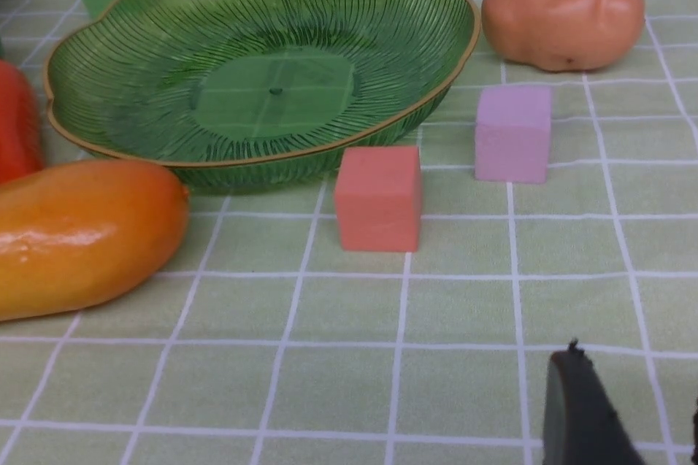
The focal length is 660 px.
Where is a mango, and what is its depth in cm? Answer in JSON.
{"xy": [44, 242], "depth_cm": 25.8}
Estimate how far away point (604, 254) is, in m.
0.29
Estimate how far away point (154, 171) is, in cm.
28.5
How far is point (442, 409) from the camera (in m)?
0.24
